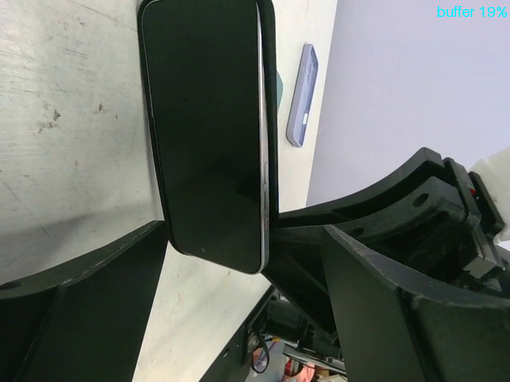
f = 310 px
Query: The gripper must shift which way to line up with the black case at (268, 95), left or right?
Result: right
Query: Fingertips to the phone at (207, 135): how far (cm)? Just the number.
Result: 5.4
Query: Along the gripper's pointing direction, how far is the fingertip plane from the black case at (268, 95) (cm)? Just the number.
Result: 4.9
